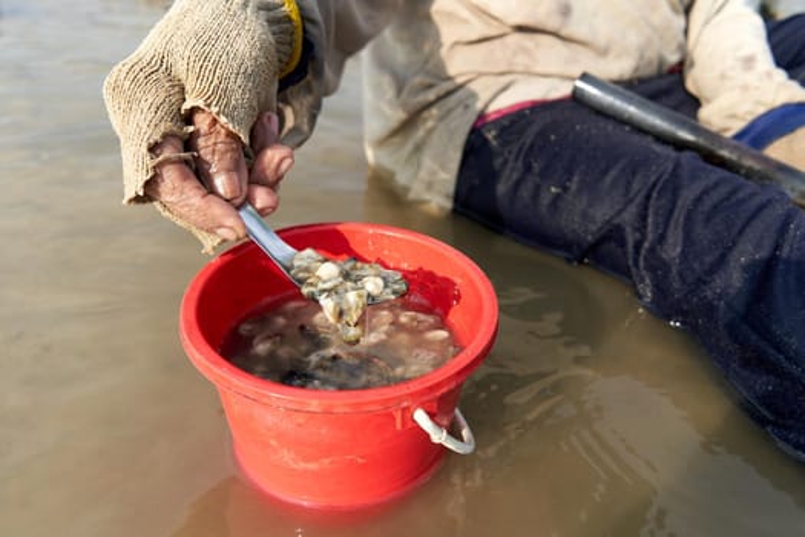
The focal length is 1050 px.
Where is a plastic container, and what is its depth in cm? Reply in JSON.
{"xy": [345, 419], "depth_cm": 52.2}
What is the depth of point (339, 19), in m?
0.759
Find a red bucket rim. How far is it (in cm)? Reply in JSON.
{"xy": [339, 398], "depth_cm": 50.7}
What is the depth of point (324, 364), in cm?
60.0
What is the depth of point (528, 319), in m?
0.734
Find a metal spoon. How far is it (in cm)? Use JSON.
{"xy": [290, 252], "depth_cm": 61.5}
